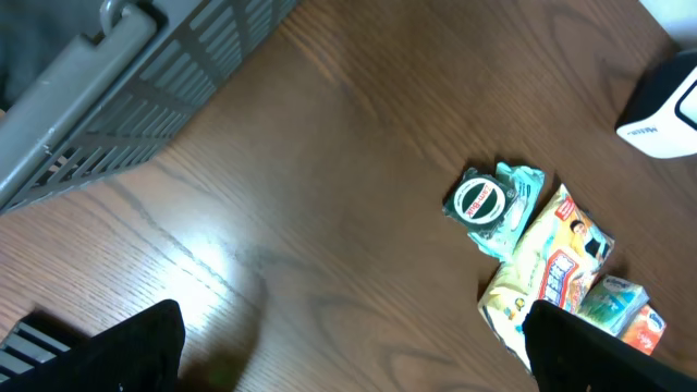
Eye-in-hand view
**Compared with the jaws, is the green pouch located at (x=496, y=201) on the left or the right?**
Right for the green pouch located at (x=496, y=201).

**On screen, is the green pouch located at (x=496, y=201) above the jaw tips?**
Yes.

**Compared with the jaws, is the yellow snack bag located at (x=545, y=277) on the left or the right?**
Right for the yellow snack bag located at (x=545, y=277).

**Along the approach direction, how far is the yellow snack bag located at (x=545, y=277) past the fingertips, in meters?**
Approximately 0.272 meters.

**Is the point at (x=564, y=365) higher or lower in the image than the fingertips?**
In the image, the point at (x=564, y=365) appears lower than the fingertips.

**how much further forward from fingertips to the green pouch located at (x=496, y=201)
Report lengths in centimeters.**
Close to 28.7 centimeters.

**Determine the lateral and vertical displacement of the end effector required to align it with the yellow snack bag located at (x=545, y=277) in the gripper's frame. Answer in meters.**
It's 0.238 meters to the right and 0.205 meters down in the gripper's frame.

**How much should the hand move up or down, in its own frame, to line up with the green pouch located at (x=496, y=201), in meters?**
In the gripper's own frame, the vertical correction needed to align with the green pouch located at (x=496, y=201) is 0.110 meters down.

